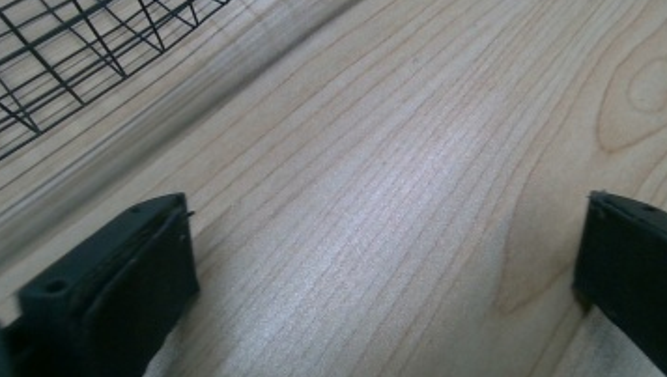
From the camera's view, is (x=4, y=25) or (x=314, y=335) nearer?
(x=314, y=335)

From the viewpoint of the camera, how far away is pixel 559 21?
0.138 m

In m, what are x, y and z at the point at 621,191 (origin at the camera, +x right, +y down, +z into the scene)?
(0.080, 0.001, 0.110)

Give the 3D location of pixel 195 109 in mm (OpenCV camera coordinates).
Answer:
(-42, -24, 123)

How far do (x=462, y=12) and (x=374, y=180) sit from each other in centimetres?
7.3

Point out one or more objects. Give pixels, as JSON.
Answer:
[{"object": "basket", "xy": [58, 36]}]

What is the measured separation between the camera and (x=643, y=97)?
0.124 metres

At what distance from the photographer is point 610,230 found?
0.251ft

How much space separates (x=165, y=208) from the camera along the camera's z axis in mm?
77

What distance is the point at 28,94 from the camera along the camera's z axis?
128 millimetres

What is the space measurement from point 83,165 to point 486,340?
117 mm

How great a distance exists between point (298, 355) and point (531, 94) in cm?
10.3

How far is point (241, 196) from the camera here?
11.0 cm

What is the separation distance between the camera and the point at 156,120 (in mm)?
122

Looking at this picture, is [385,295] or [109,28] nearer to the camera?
[385,295]

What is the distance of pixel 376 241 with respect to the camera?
0.343 ft

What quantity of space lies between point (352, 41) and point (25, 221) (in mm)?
108
